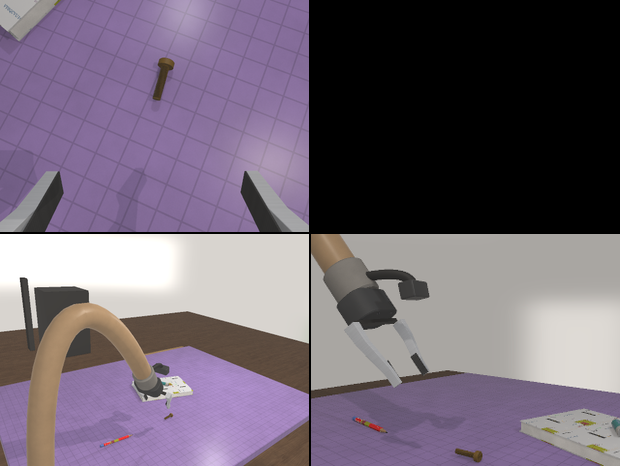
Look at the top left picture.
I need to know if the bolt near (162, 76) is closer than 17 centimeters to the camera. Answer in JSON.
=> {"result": false}
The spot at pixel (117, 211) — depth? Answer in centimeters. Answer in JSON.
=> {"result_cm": 20.6}
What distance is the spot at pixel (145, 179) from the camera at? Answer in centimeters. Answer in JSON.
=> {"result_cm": 21.1}
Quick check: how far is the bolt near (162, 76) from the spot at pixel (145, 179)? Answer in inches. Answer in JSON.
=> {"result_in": 3.7}
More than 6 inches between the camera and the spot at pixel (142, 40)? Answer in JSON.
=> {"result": true}
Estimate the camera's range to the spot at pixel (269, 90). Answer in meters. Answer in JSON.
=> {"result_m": 0.224}
